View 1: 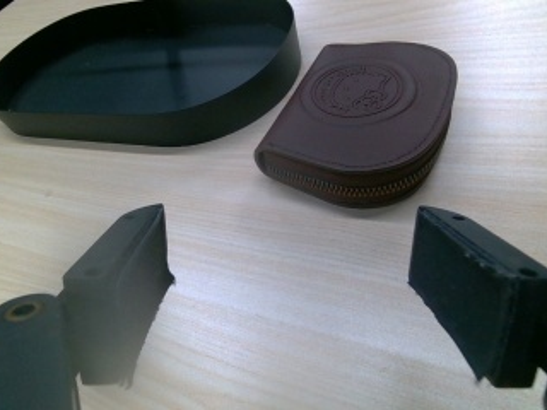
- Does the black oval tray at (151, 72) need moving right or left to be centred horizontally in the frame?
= right
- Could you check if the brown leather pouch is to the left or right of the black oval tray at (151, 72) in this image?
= right
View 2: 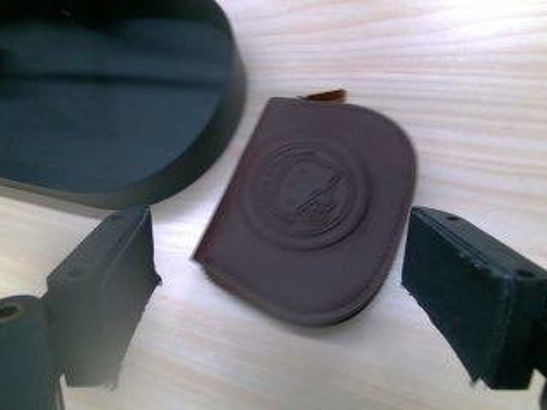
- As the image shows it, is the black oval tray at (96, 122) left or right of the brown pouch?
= left
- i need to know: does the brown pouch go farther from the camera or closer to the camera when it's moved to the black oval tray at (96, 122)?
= farther
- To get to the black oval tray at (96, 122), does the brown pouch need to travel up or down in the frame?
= up
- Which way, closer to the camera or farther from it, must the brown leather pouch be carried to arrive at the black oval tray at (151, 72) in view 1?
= farther
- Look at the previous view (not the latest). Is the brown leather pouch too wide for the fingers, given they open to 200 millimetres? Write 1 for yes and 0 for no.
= 0
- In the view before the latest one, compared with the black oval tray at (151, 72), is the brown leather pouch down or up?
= down
